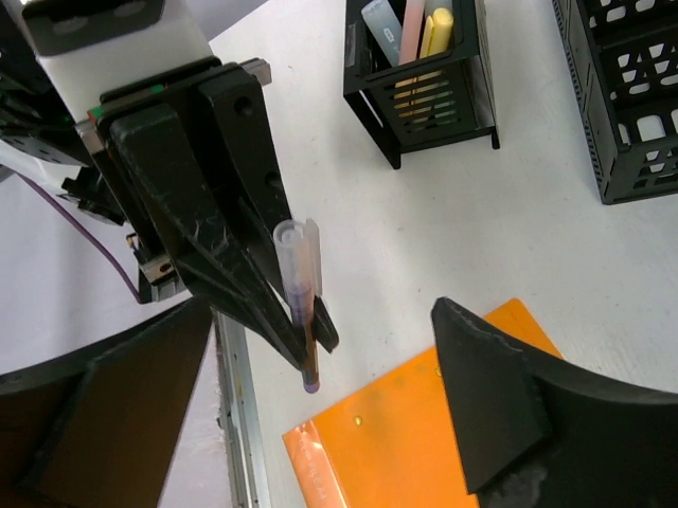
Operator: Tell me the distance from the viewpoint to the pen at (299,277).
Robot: Its depth is about 0.161 m.
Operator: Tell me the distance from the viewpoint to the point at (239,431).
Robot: Its depth is about 0.445 m.
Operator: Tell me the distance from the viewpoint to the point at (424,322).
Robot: Its depth is about 0.381 m.
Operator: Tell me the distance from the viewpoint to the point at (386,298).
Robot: Its depth is about 0.404 m.
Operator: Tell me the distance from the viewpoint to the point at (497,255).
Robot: Its depth is about 0.370 m.
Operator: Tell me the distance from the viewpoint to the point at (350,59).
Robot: Its depth is about 0.340 m.
